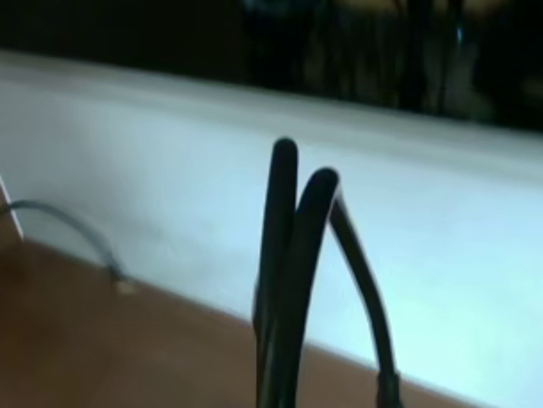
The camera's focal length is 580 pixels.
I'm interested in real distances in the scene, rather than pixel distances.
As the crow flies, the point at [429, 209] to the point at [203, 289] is 46 cm.
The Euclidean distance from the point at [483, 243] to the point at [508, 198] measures 7 cm.
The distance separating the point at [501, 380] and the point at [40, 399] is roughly 67 cm.
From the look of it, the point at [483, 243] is 68 cm from the camera.
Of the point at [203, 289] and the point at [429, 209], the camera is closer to the point at [429, 209].
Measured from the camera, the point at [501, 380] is 76 cm away.
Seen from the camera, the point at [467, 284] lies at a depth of 72 cm.
